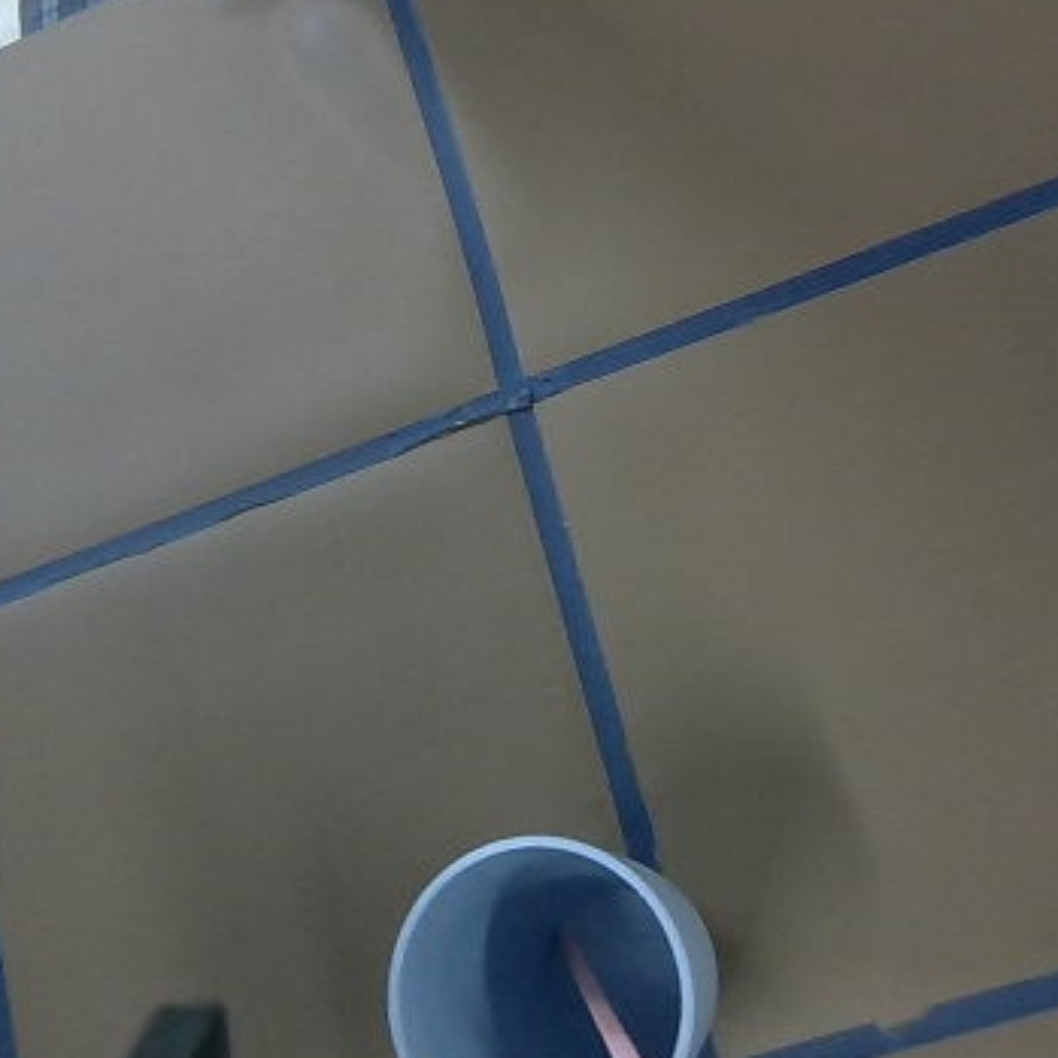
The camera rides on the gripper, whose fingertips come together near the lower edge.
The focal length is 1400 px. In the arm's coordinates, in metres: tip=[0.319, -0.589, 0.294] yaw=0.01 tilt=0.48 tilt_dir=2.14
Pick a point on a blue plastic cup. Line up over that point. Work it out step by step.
Blue plastic cup: at (495, 1041)
Where the gripper would land: (850, 985)
Error right in the picture ≈ -0.098 m
Error up in the picture ≈ -0.013 m
Picture right, in the arm's axes = (cos(yaw), sin(yaw)) = (cos(0.01), sin(0.01)) = (1.000, 0.010)
Picture up, in the arm's axes = (-sin(yaw), cos(yaw)) = (-0.010, 1.000)
Move = error right · picture right + error up · picture up = -0.098 · (1.000, 0.010) + (-0.013) · (-0.010, 1.000) = (-0.098, -0.014) m
Target = tip + move = (0.319, -0.589) + (-0.098, -0.014) = (0.221, -0.603) m
Length of the move = √((-0.098)² + (-0.014)²) = 0.099 m
Lined up before the move (within 0.02 m)? 0.099 ≥ 0.02, so no
